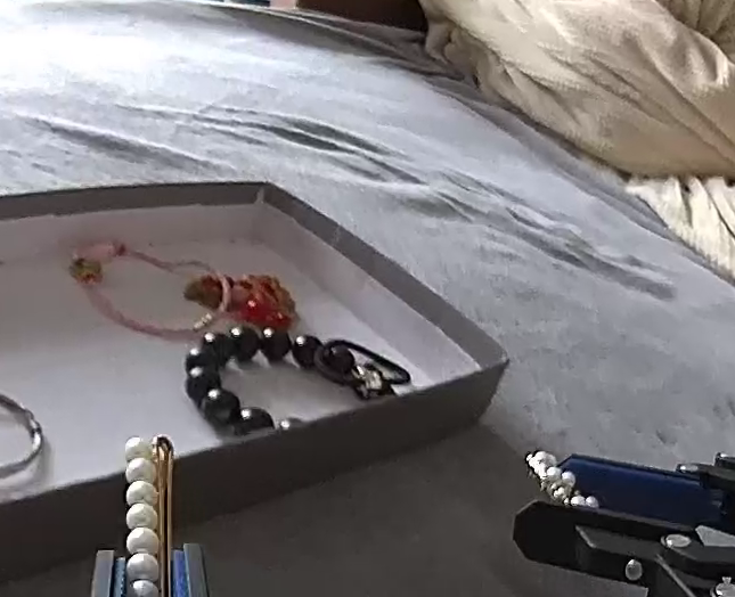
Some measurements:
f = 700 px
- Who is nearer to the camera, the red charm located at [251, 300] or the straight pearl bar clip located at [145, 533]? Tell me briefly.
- The straight pearl bar clip, I think.
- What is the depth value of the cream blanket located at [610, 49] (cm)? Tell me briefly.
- Roughly 99.5 cm from the viewpoint.
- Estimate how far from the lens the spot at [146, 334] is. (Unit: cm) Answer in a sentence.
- The spot at [146, 334] sits about 29.6 cm away.
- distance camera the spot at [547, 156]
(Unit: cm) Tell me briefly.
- Depth: 102.0 cm.
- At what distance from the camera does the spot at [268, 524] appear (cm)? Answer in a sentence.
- It's about 22.2 cm away.
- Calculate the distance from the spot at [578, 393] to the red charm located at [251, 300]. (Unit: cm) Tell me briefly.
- Approximately 18.8 cm.
